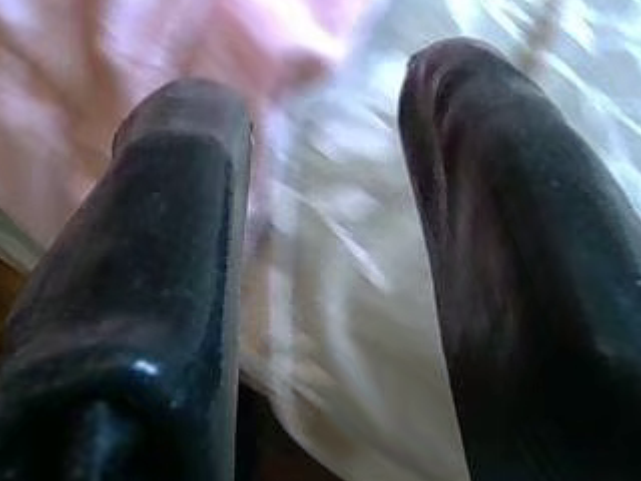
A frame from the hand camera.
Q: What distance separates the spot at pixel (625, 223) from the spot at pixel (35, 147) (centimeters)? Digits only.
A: 22.5
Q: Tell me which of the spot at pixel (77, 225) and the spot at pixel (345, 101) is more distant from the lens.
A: spot at pixel (345, 101)
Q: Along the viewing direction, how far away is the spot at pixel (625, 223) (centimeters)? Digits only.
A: 6.6
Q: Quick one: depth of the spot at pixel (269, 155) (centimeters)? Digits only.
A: 24.6
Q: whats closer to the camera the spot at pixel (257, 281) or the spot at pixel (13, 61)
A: spot at pixel (13, 61)
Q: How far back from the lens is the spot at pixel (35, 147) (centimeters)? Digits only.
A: 25.5
